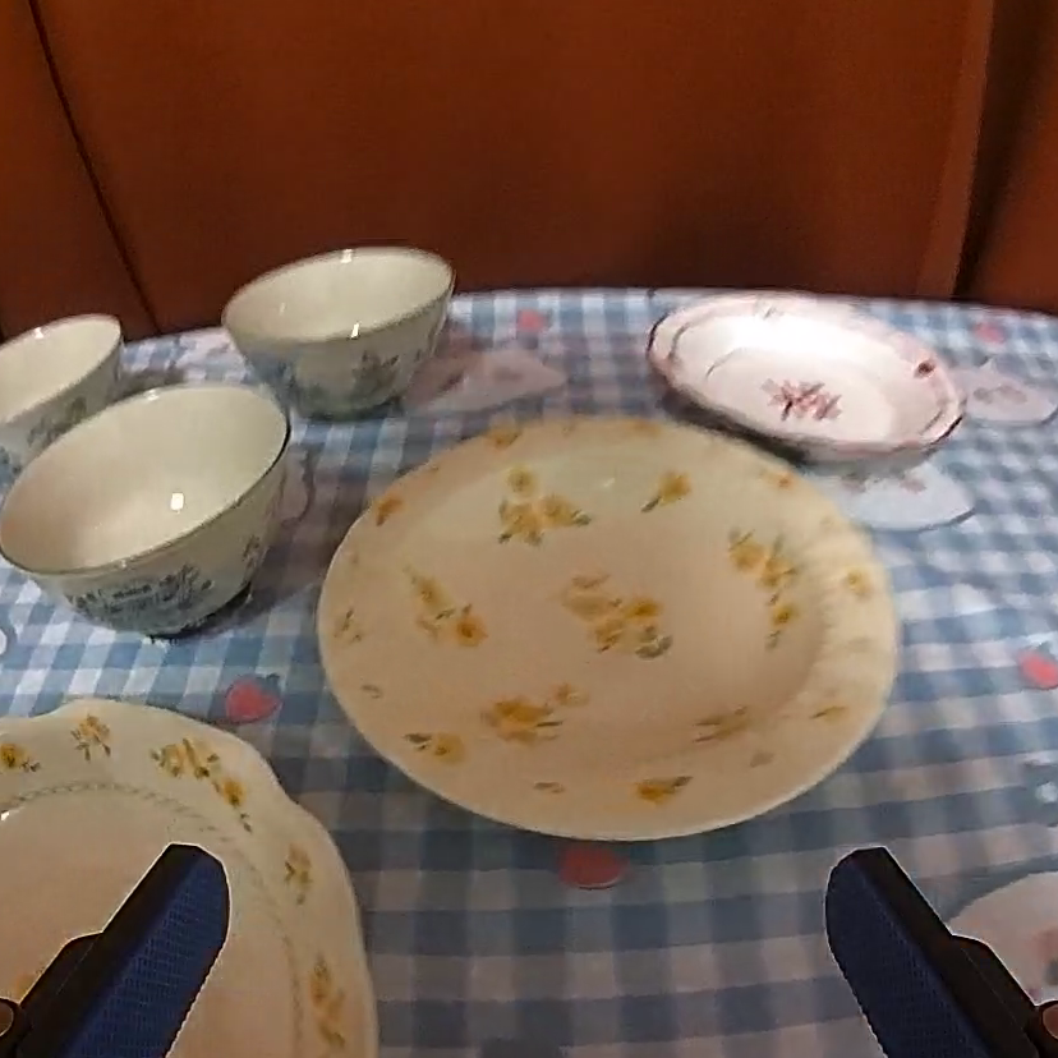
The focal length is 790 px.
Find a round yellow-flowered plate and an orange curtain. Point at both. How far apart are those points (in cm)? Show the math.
Round yellow-flowered plate: at (608, 619), depth ≈ 29.9 cm
Orange curtain: at (468, 18), depth ≈ 35.8 cm
Gap in the image plane ≈ 36.5 cm
Depth gap = 35.8 − 29.9 = 5.9 cm
Total distance = √(gap in the image plane² + depth gap²) = √(36.5² + 5.9²) = 37.0 cm
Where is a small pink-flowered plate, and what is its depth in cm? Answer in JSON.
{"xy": [806, 376], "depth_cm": 42.5}
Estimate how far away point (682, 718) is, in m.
0.262
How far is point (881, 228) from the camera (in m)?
0.458
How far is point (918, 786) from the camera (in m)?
0.250
